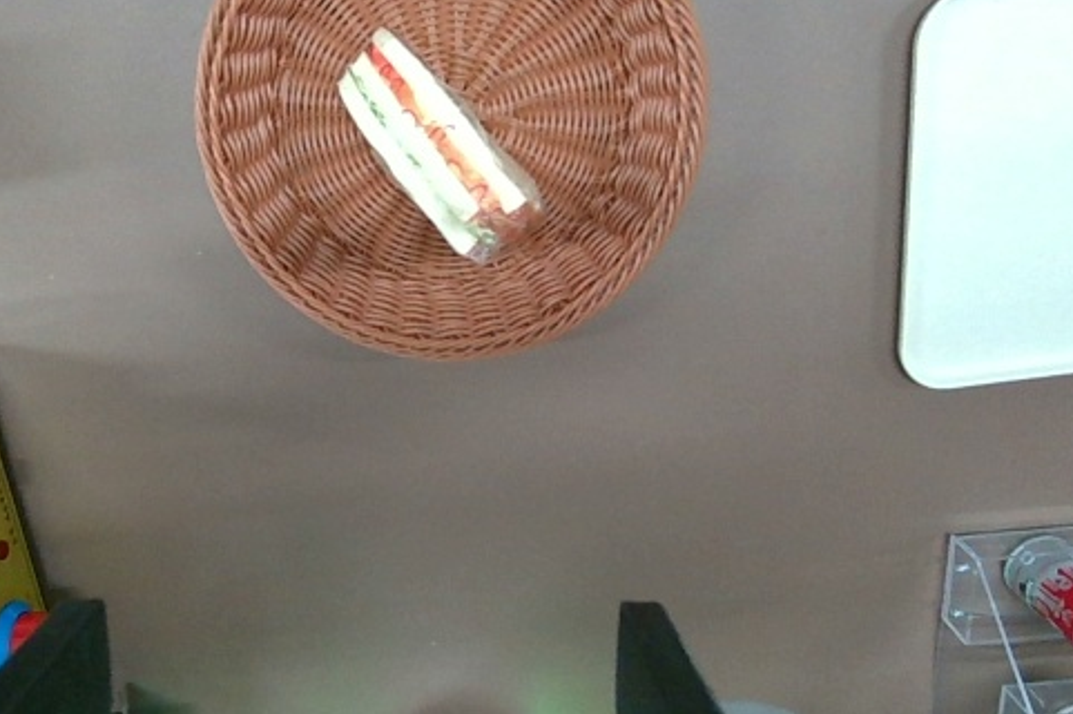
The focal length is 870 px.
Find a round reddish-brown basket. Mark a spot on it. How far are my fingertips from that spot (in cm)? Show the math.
Where the fingertips would meet: pixel (370, 614), depth ≈ 16.3 cm
Round reddish-brown basket: pixel (284, 248), depth ≈ 54.0 cm
Forward = object depth - fingertip depth = 54.0 - 16.3 = 37.7 cm
Right of the fingertips ≈ -8.1 cm
Down from the fingertips ≈ -10.8 cm
Total distance = √(forward² + right² + down²) = √(37.7² + (-8.1)² + (-10.8)²) = 40.0 cm
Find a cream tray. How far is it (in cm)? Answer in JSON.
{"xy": [1031, 193], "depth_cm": 56.2}
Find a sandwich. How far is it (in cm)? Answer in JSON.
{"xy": [440, 148], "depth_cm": 46.1}
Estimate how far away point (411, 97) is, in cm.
48.0
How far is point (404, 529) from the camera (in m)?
0.654
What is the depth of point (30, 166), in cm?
56.3
